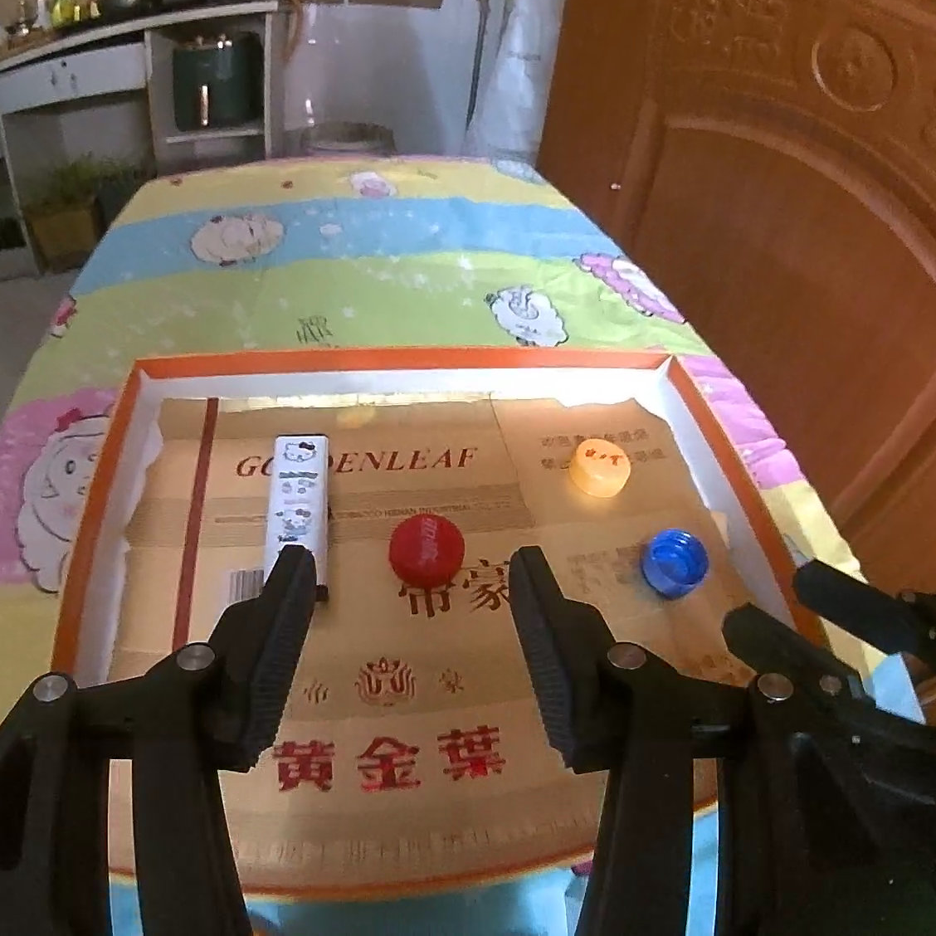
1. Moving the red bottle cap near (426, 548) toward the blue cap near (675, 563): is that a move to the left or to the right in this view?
Right.
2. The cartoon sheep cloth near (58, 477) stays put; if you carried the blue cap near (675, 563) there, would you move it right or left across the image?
Left.
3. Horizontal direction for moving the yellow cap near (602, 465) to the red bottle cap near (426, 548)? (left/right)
Left.
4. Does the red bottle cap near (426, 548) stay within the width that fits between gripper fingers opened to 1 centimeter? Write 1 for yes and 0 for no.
0
